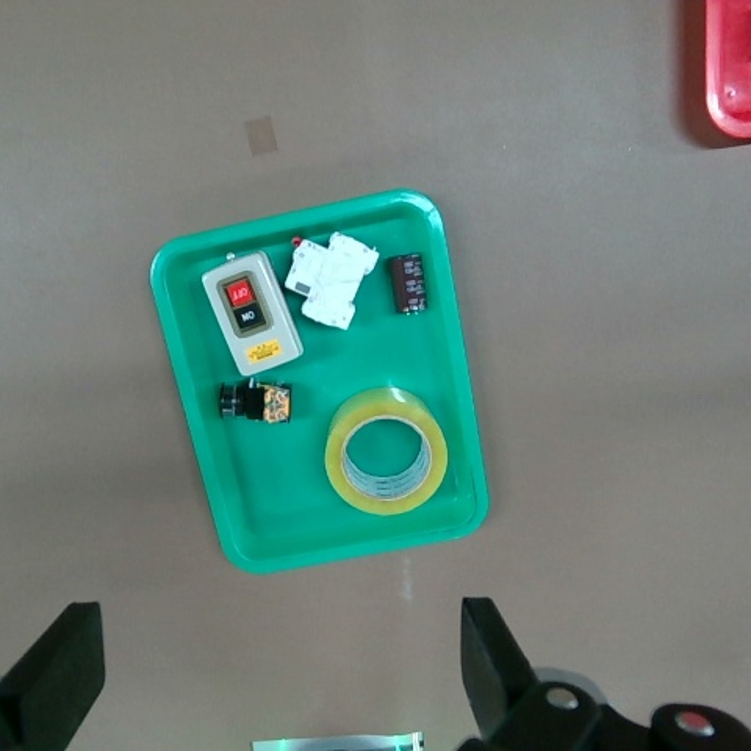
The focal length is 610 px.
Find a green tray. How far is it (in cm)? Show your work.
Position in the image: (271, 509)
Edge pixels: (289, 212), (357, 556)
Apparent span = √((357 − 289)² + (556 − 212)²) = 351 px
Physical span ≈ 33.7 cm
Depth = focal length × physical span / apparent span = 610 × 33.7 / 351 = 58.6 cm
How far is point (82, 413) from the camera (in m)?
0.602
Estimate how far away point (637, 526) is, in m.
0.613
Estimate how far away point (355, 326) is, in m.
0.575
